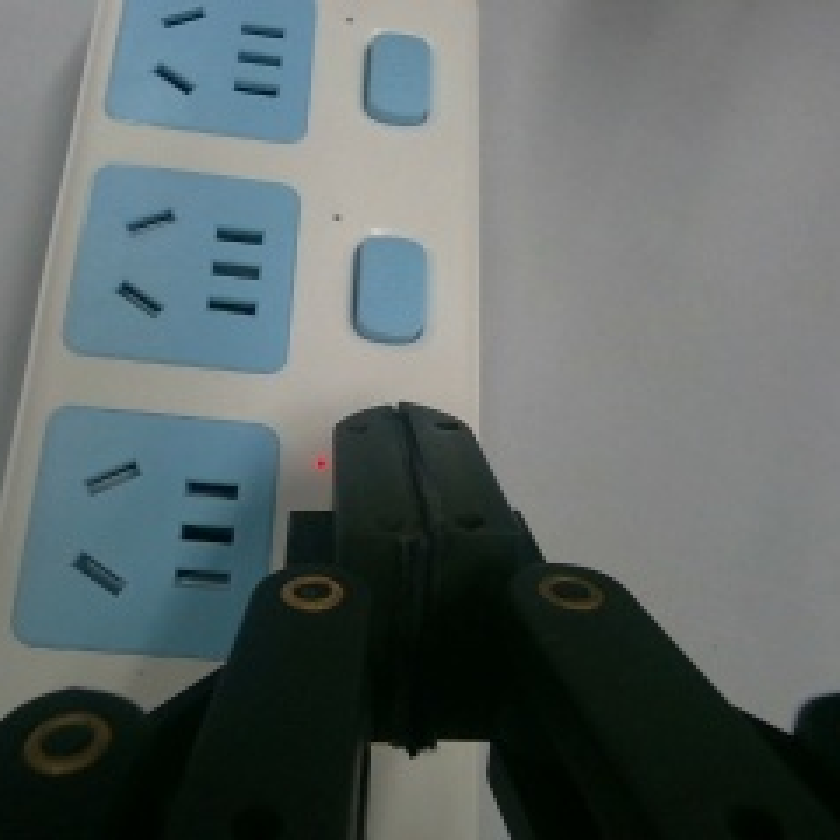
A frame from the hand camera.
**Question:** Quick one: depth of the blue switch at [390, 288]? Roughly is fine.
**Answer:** About 12 centimeters.

